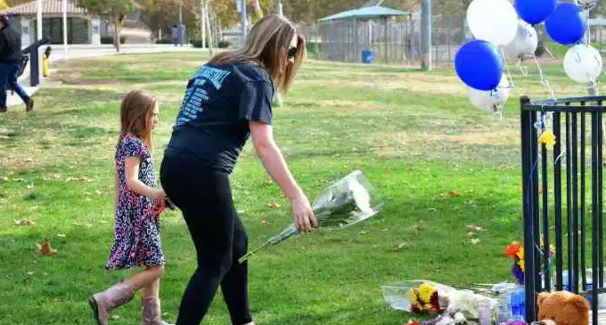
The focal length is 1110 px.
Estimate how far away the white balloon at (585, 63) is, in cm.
731.2
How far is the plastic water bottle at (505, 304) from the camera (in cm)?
546.5
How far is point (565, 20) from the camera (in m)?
6.660
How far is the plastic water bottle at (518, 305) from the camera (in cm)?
541.8
